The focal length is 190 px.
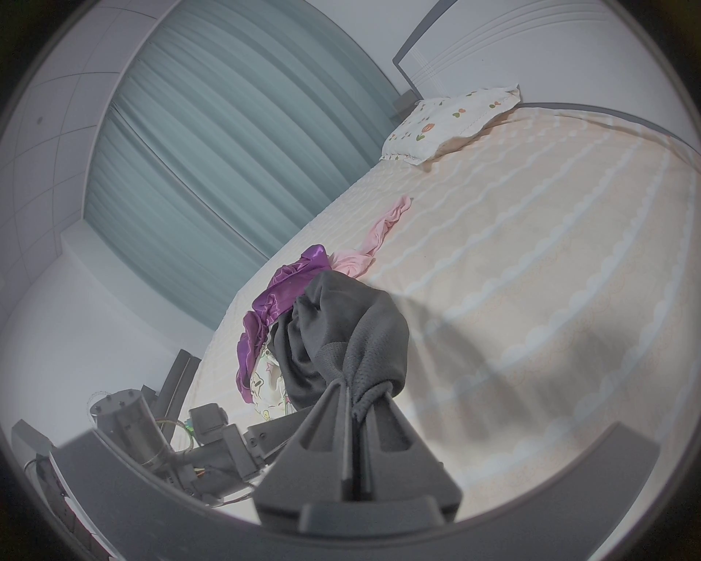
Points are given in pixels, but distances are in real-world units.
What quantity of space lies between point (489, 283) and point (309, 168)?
1.48 meters

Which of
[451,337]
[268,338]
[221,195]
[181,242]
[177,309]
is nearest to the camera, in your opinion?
[451,337]

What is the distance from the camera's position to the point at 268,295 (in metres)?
0.37

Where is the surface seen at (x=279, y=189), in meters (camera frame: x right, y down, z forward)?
(-0.561, -0.725, 1.366)

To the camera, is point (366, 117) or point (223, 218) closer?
point (366, 117)

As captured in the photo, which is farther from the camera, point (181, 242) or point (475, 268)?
point (181, 242)

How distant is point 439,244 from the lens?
0.931 ft

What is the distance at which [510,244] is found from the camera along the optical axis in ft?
0.64

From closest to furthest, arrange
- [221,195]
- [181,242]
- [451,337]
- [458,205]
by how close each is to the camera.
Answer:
[451,337], [458,205], [221,195], [181,242]

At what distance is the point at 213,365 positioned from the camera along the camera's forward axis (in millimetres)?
742

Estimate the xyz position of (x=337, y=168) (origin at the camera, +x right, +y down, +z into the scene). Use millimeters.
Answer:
(-92, -860, 1314)

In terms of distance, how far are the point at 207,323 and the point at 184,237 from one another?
1.33m

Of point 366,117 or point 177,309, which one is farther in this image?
point 177,309

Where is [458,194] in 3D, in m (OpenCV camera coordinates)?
(0.215, -0.172, 0.324)

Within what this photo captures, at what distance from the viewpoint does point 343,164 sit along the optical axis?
4.271 ft

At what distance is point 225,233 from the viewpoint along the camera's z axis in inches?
60.52

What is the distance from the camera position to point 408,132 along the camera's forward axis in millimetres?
646

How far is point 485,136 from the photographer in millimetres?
382

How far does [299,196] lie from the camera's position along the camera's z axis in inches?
55.70

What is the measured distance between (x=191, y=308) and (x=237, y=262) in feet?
3.93

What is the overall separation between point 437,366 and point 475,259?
14.7cm

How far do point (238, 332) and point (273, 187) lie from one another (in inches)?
45.31

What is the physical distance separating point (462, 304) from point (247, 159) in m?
1.65
